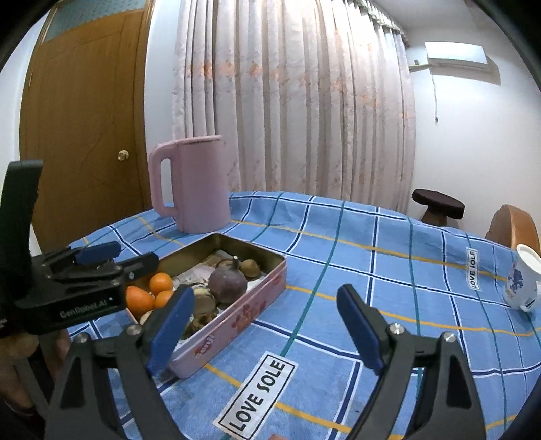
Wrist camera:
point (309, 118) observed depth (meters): 1.187
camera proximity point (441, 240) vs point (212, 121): point (441, 240)
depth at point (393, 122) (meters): 1.568
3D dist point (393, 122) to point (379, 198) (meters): 0.830
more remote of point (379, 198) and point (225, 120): point (379, 198)
